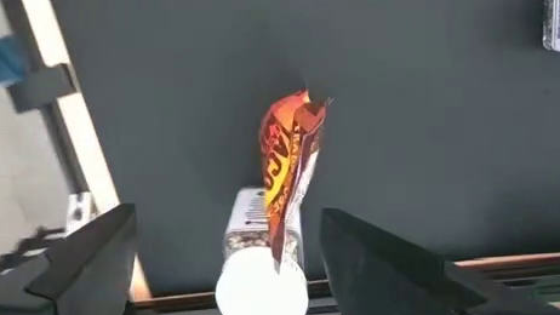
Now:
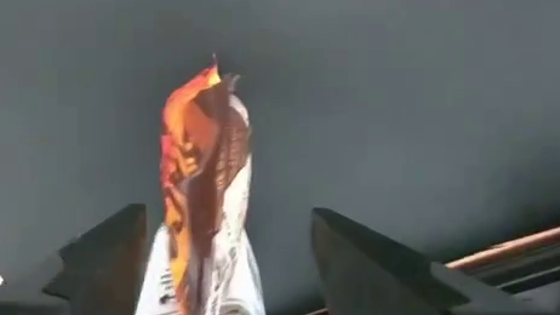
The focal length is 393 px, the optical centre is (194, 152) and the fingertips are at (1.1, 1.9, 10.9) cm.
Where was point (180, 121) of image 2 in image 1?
[290, 117]
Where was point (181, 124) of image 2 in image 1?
[291, 119]
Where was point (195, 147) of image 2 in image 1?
[301, 133]
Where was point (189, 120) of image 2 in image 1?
[299, 117]
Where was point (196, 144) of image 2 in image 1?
[302, 132]
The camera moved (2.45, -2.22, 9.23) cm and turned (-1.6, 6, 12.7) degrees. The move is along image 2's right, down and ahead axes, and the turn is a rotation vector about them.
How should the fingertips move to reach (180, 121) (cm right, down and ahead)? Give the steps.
Same point in image 1: (290, 117)
Lens distortion: small
With the camera's turn undone = (290, 117) rotated by (1.6, -6, -12.7) degrees = (237, 91)
Shift in x = 237 - 180 = 57 px
Pixels from centre = 237 - 194 = 43 px
Depth = (focal length * move right - pixels from centre * move ahead) / shift = (393 * 2.45 - 43 * 9.23) / 57 = (962.85 - 396.89) / 57 = 565.96 / 57 = 9.9 cm
Right of the camera = (x - centre x) * depth / focal length = (180 - 194) * 9.9 / 393 = -0.4 cm
Down from the camera = (y - centre y) * depth / focal length = (121 - 152) * 9.9 / 393 = -0.8 cm
From the fingertips = (right, down, depth) - fingertips = (-0.4, -0.8, 9.9) - (1.1, 1.9, 10.9) = (-1.5, -2.7, -1.0) cm
Between the fingers? no
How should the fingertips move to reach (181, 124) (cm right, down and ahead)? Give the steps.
Same point in image 1: (291, 119)
Lens distortion: small
With the camera's turn undone = (291, 119) rotated by (1.6, -6, -12.7) degrees = (238, 93)
Shift in x = 238 - 181 = 57 px
Pixels from centre = 238 - 194 = 44 px
Depth = (focal length * move right - pixels from centre * move ahead) / shift = (393 * 2.45 - 44 * 9.23) / 57 = (962.85 - 406.12) / 57 = 556.73 / 57 = 9.8 cm
Right of the camera = (x - centre x) * depth / focal length = (181 - 194) * 9.8 / 393 = -0.3 cm
Down from the camera = (y - centre y) * depth / focal length = (124 - 152) * 9.8 / 393 = -0.7 cm
From the fingertips = (right, down, depth) - fingertips = (-0.3, -0.7, 9.8) - (1.1, 1.9, 10.9) = (-1.4, -2.6, -1.1) cm
Between the fingers? no
